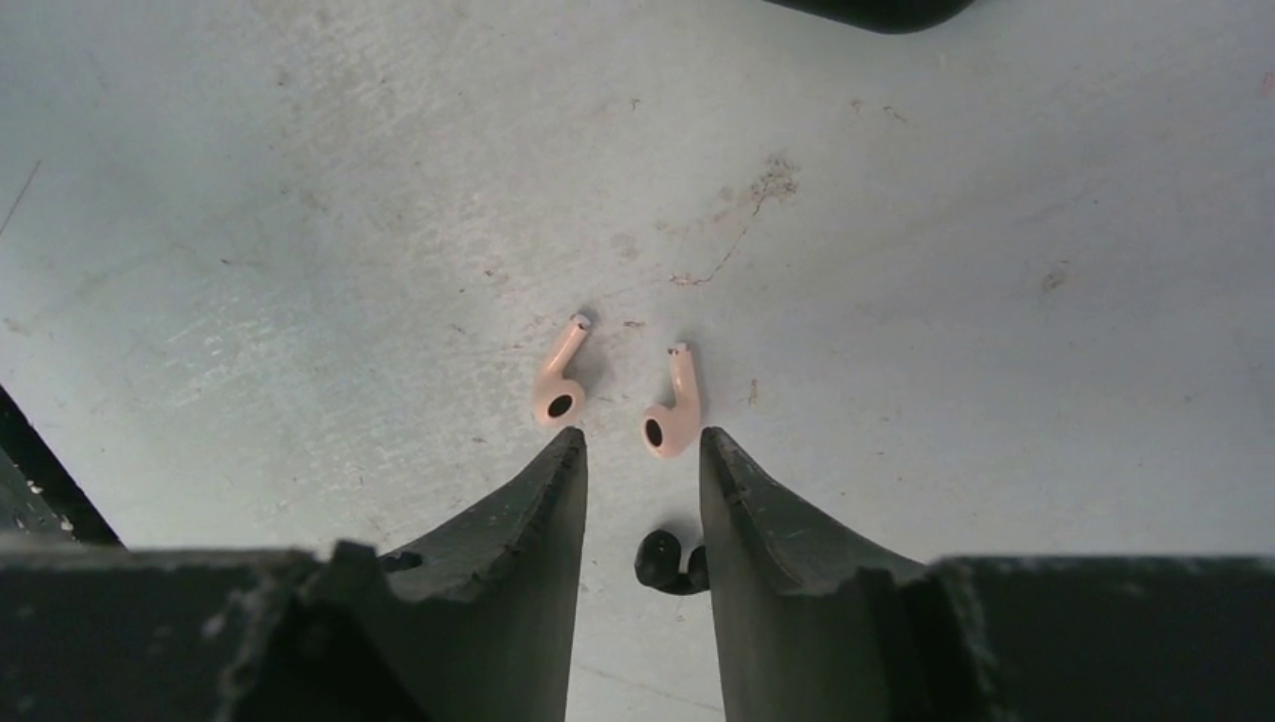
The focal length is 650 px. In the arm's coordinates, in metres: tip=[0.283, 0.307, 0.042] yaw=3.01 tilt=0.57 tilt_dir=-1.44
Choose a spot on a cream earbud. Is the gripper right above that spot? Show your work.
Cream earbud: pixel (555, 391)
Where the gripper would land: (661, 384)
Gap right in the picture ≈ -0.027 m
Gap up in the picture ≈ 0.003 m
Picture right, in the arm's axes = (cos(yaw), sin(yaw)) = (cos(3.01), sin(3.01)) = (-0.991, 0.131)
Picture up, in the arm's axes = (-sin(yaw), cos(yaw)) = (-0.131, -0.991)
Move = gap right × picture right + gap up × picture up = -0.027 × (-0.991, 0.131) + 0.003 × (-0.131, -0.991) = (0.026, -0.007) m
New position = tip + move = (0.283, 0.307) + (0.026, -0.007) = (0.309, 0.300) m
Length of the move = √(0.026² + (-0.007)²) = 0.027 m
Lined up (within 0.02 m)? 0.027 ≥ 0.02, so no
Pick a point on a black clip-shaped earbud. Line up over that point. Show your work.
Black clip-shaped earbud: pixel (657, 564)
Where the gripper would land: (661, 384)
Gap right in the picture ≈ -0.001 m
Gap up in the picture ≈ -0.054 m
Picture right, in the arm's axes = (cos(yaw), sin(yaw)) = (cos(3.01), sin(3.01)) = (-0.991, 0.131)
Picture up, in the arm's axes = (-sin(yaw), cos(yaw)) = (-0.131, -0.991)
Move = gap right × picture right + gap up × picture up = -0.001 × (-0.991, 0.131) + (-0.054) × (-0.131, -0.991) = (0.008, 0.053) m
New position = tip + move = (0.283, 0.307) + (0.008, 0.053) = (0.291, 0.360) m
Length of the move = √(0.008² + 0.053²) = 0.054 m
Lined up before the move (within 0.02 m)? 0.054 ≥ 0.02, so no
